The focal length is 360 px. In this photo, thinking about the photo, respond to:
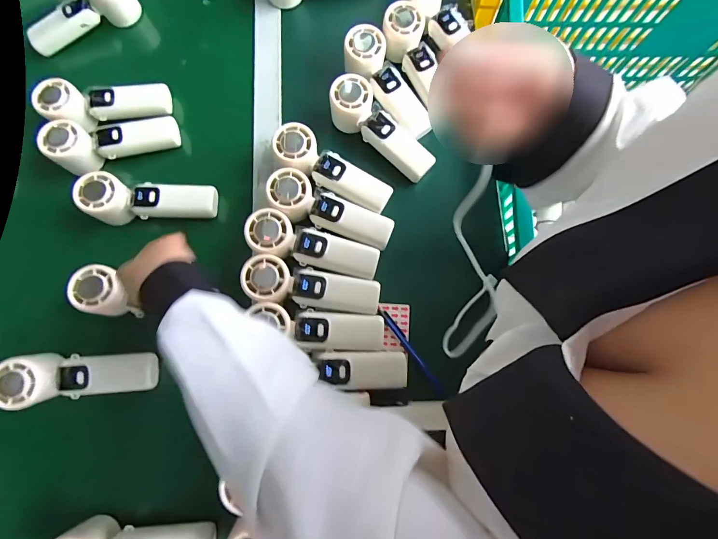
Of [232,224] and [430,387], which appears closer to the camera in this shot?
[430,387]

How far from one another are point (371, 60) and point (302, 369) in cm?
42.0

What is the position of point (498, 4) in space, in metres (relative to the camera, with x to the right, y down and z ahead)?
(0.223, -0.423, 0.569)

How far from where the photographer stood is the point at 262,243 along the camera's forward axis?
1.402 ft

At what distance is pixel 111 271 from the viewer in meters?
0.435

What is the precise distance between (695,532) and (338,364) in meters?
0.331

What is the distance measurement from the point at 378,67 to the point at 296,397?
44.6 cm

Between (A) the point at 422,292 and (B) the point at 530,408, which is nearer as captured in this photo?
(B) the point at 530,408

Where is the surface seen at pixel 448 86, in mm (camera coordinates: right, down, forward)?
(55, -113, 219)

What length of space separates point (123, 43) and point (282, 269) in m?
0.507

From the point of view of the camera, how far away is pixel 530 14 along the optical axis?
58.3 cm

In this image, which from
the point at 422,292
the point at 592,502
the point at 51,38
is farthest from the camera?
the point at 51,38

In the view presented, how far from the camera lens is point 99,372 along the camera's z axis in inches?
16.96

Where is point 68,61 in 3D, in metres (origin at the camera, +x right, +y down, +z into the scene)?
(-0.468, -0.335, 0.573)

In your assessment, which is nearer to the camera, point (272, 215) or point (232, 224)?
point (272, 215)

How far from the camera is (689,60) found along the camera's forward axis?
64.1cm

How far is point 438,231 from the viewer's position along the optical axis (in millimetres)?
492

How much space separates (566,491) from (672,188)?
0.518 ft

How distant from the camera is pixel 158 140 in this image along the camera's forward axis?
1.628ft

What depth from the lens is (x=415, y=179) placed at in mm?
484

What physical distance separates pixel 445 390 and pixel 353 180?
286 millimetres

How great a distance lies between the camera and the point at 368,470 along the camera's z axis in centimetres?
23.1

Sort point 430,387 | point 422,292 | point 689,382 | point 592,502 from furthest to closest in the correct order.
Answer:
1. point 422,292
2. point 430,387
3. point 689,382
4. point 592,502
